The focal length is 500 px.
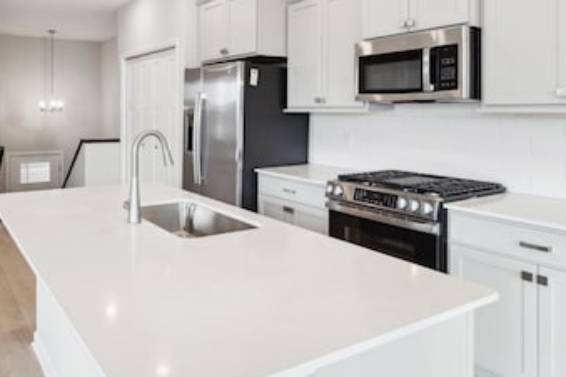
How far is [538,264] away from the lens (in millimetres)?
2409

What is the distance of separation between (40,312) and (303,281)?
177 cm

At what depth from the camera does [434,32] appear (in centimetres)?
286

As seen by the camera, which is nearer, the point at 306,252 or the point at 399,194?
the point at 306,252

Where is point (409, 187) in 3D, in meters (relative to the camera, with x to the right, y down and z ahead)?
(0.66, -0.02, 2.86)

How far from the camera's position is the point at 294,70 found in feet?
12.9

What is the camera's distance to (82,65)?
26.8 feet

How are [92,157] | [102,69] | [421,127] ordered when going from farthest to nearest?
[102,69] → [92,157] → [421,127]

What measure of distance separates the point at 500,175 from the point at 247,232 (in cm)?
178

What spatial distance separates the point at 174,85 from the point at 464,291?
3830mm

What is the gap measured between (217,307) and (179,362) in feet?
0.92

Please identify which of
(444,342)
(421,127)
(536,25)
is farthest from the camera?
(421,127)

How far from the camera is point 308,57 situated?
3806mm

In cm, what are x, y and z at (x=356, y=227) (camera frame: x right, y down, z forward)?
(40, 21, 307)

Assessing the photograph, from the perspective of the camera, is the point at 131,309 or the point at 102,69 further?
the point at 102,69

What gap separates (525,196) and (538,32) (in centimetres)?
88

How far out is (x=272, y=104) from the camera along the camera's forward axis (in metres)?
4.00

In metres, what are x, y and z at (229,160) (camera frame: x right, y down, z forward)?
(-0.44, -0.22, 3.92)

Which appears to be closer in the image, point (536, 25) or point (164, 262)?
point (164, 262)

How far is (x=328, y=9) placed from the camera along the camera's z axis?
361 cm

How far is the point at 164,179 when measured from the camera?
4960 mm

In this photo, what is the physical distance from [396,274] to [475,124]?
1901 millimetres

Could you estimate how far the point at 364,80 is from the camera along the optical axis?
3310 mm
